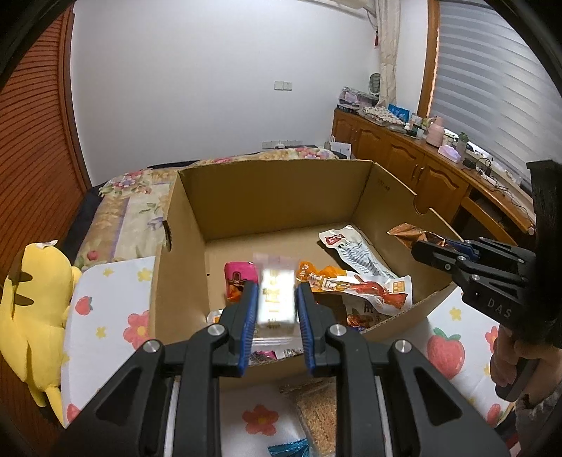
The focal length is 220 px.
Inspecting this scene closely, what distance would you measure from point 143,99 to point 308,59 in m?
1.49

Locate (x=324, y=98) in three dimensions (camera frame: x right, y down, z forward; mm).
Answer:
(449, -1339, 1812)

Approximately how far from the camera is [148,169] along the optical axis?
103.4 cm

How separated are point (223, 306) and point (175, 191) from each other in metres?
0.14

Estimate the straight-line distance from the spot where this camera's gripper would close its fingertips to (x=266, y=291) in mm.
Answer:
14

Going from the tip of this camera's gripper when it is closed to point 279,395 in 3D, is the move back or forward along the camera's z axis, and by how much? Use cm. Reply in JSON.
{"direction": "forward", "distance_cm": 4.0}

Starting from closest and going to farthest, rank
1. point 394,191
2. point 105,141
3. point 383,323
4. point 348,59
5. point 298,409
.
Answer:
point 383,323, point 298,409, point 394,191, point 105,141, point 348,59

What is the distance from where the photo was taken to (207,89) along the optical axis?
1431 millimetres

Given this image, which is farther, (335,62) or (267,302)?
(335,62)

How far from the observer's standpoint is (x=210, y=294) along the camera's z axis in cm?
25.7

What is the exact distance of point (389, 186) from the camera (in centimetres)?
29.2

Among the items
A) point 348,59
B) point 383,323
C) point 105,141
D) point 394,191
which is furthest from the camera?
point 348,59

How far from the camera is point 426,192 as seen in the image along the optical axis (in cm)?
119.3

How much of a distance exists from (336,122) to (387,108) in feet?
1.85

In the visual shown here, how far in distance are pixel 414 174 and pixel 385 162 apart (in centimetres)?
31.1

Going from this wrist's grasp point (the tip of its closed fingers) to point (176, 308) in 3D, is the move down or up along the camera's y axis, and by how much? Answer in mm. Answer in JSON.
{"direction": "down", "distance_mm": 22}

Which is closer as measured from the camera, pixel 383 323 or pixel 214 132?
pixel 383 323

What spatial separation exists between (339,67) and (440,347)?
2.30m

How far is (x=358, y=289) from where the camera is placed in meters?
0.23

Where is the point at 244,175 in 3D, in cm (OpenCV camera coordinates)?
(-4.5, -7.7, 27.6)

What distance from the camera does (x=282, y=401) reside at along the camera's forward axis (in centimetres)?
16.6

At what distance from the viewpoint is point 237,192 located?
0.946ft

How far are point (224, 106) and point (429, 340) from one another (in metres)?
1.98

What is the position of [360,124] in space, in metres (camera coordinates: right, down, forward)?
(0.723, -0.964, 1.642)

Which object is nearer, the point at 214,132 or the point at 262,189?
the point at 262,189

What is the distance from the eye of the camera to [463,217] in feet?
3.40

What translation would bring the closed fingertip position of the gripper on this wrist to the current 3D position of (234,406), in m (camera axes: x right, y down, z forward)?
(-0.043, 0.134, 0.027)
